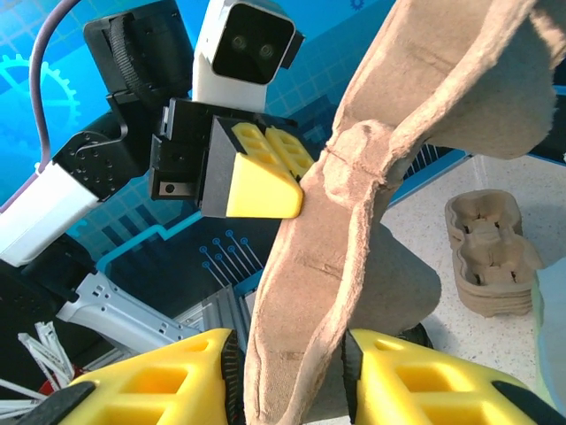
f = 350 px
- which of pixel [226, 171] and pixel [132, 230] does the camera see from farther away
- Pixel [132, 230]
- At what distance from the camera does pixel [70, 107] appear in cm?
- 62.3 centimetres
- I'd like to know the distance between pixel [292, 114] and pixel [470, 279]. (in cm)
- 47.7 centimetres
- Taking 190 centimetres as the threshold, is pixel [292, 114] beyond it from the camera?
- No
- Distance of pixel [470, 279] from the lens in cm?
- 49.2 centimetres
- I need to know: is pixel [137, 233] nearer the camera than pixel [222, 115] is?
- No
